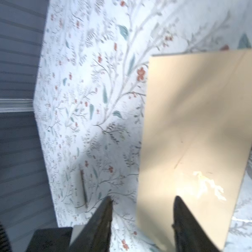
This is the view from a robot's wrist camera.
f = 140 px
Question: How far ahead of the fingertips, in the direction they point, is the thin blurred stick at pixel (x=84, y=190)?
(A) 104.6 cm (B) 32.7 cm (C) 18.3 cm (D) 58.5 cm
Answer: (C) 18.3 cm

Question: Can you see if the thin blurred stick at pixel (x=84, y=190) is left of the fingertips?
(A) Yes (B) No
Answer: (A) Yes

